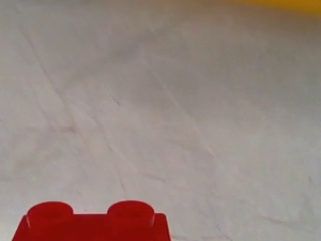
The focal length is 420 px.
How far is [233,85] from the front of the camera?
0.184 m

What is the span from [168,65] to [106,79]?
27 mm

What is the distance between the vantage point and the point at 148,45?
183mm

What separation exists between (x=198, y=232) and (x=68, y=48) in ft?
0.323

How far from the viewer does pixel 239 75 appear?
0.603 ft

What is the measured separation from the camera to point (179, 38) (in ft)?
0.601

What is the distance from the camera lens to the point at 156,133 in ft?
0.607

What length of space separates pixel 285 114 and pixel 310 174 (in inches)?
1.07

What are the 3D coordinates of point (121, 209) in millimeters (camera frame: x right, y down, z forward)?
(-8, 18, 83)

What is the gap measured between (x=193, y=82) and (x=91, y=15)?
0.052 metres

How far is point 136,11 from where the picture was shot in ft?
0.599

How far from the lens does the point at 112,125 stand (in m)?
0.185

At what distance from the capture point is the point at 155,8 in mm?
182

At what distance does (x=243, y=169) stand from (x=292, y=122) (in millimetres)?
27

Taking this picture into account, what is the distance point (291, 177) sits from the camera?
18.6 cm

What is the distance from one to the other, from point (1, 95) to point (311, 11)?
0.127 m

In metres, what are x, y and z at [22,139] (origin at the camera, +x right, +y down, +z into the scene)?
(-0.063, 0.008, 0.186)

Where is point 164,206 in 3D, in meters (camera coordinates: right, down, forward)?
(0.002, 0.038, 0.187)
